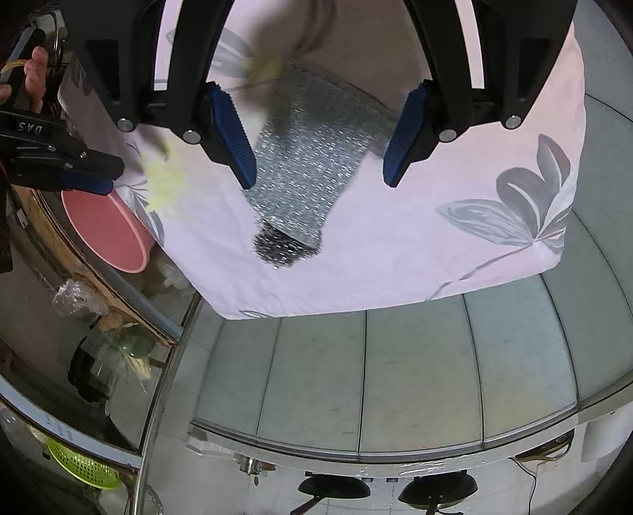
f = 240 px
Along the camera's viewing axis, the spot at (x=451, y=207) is 19.8 centimetres out.
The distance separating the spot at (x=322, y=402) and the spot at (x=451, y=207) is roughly 81.2 centimetres.
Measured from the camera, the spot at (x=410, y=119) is 7.5 centimetres away.
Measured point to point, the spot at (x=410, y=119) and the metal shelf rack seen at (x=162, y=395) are 70.0 centimetres apart.
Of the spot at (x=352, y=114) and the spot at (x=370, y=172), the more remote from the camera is the spot at (x=370, y=172).
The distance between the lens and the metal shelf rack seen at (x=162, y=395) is 43.3 centimetres.
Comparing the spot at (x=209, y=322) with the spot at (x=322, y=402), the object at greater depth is the spot at (x=209, y=322).
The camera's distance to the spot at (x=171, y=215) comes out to 25.6 centimetres.
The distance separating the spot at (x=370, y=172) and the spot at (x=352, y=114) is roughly 5.1 centimetres.
